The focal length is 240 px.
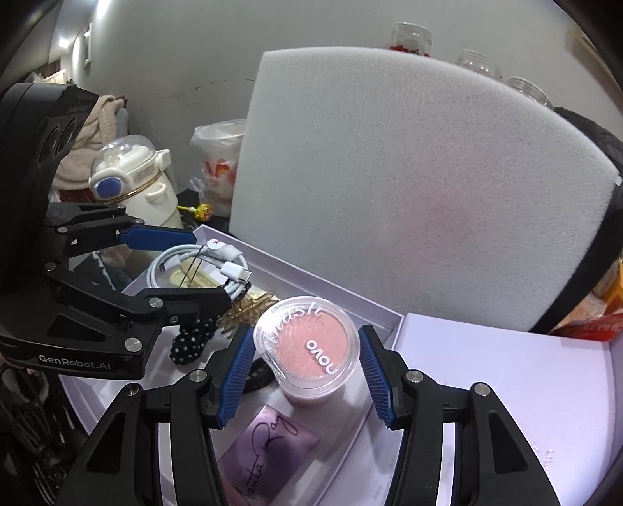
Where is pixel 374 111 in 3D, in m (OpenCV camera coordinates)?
(0.050, -0.115, 0.147)

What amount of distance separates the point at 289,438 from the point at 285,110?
0.28 meters

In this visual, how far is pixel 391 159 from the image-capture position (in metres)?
0.15

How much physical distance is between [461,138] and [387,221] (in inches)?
3.39

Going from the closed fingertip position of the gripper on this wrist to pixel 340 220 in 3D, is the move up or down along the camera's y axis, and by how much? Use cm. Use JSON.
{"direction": "up", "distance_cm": 7.6}

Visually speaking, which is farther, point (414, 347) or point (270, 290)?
point (270, 290)

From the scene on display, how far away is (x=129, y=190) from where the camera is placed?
0.17 metres

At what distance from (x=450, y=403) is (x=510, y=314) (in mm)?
123

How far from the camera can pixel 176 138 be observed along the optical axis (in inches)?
24.89

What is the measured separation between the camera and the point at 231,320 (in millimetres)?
196

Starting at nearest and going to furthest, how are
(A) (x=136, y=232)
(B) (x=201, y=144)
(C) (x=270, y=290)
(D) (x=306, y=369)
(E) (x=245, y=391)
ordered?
1. (D) (x=306, y=369)
2. (A) (x=136, y=232)
3. (E) (x=245, y=391)
4. (C) (x=270, y=290)
5. (B) (x=201, y=144)

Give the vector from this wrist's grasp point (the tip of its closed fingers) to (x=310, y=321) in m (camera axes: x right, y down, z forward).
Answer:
(0.001, -0.008, -0.007)

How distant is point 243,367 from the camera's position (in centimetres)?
9.6

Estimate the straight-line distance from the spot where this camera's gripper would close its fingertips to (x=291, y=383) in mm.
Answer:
33

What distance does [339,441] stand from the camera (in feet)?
0.48

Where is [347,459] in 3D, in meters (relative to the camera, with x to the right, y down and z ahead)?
(0.023, 0.110, 0.102)

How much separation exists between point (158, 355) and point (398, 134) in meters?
0.28

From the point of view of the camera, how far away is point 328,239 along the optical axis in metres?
0.22

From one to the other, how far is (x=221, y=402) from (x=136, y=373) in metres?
0.04

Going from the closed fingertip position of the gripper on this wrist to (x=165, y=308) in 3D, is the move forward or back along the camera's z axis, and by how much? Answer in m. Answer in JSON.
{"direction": "back", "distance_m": 0.032}

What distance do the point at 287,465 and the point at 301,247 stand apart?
200 millimetres

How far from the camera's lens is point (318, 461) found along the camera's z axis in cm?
13.9

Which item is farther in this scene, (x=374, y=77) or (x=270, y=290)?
(x=270, y=290)

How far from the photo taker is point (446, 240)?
0.492 feet

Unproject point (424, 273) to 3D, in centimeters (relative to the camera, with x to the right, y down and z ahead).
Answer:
(9.1, 0.6, 17.0)

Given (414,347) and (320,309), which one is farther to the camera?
(414,347)

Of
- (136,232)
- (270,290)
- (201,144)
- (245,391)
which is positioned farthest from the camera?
(201,144)
